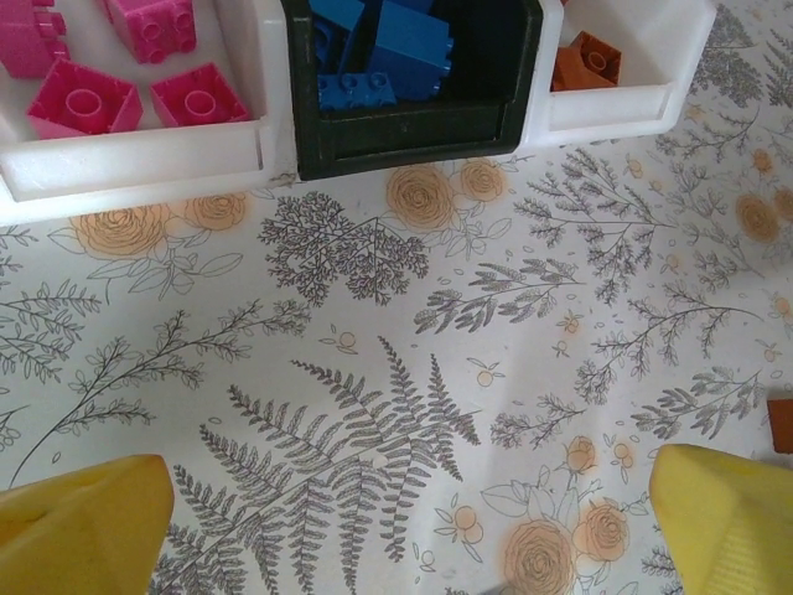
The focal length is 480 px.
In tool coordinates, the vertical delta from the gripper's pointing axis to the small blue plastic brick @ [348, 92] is 5.9cm up.
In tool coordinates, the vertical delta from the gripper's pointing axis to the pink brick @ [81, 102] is 5.8cm up.
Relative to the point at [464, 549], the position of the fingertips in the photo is higher.
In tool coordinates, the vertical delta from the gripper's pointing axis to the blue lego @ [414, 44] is 8.2cm up.
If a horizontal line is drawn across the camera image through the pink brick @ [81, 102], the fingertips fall below it.
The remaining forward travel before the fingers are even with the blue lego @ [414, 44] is 21.5cm.
